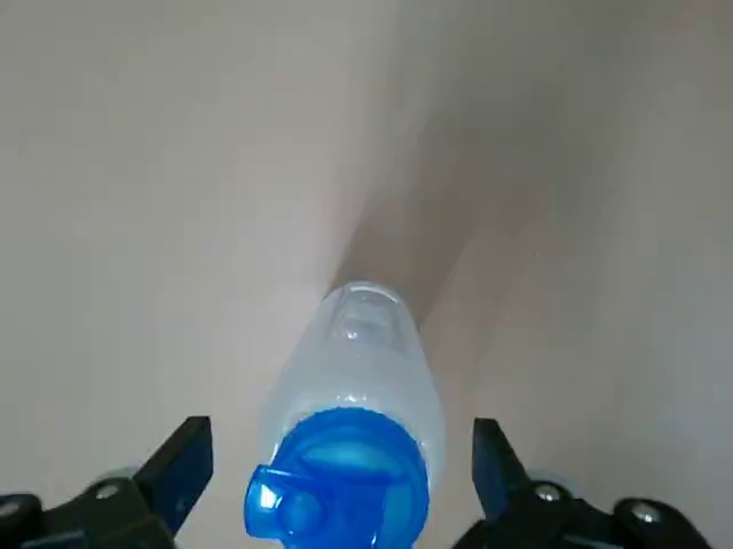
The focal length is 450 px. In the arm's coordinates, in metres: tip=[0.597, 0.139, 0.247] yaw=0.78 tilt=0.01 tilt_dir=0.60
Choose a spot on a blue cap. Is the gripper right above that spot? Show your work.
Blue cap: at (345, 480)
Where the gripper would land: (347, 407)
Gap right in the picture ≈ -0.001 m
Gap up in the picture ≈ -0.021 m
Picture right, in the arm's axes = (cos(yaw), sin(yaw)) = (cos(0.78), sin(0.78)) = (0.711, 0.703)
Picture up, in the arm's axes = (-sin(yaw), cos(yaw)) = (-0.703, 0.711)
Move = gap right · picture right + gap up · picture up = -0.001 · (0.711, 0.703) + (-0.021) · (-0.703, 0.711) = (0.014, -0.016) m
Target = tip + move = (0.597, 0.139) + (0.014, -0.016) = (0.611, 0.123) m
Distance to move = √(0.014² + (-0.016)²) = 0.021 m
Lined up (within 0.02 m)? 0.021 ≥ 0.02, so no
